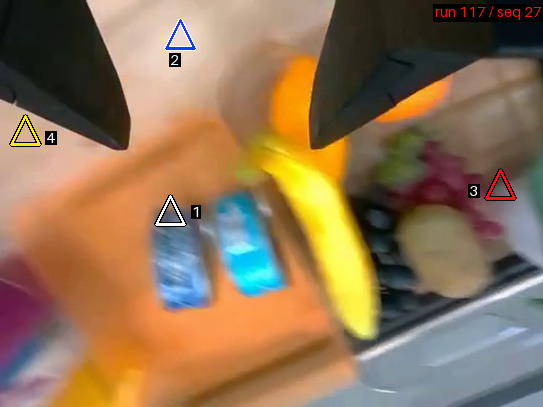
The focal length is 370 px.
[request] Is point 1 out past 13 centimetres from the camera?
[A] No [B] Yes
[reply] [B]
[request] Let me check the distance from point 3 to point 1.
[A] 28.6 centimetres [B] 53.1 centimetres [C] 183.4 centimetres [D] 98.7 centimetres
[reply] [A]
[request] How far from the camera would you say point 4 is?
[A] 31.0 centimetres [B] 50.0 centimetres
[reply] [A]
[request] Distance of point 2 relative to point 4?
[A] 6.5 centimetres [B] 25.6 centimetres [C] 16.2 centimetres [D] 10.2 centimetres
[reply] [C]
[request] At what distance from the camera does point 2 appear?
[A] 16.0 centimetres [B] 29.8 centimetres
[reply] [B]
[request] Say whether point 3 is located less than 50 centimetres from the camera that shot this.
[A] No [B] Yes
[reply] [B]
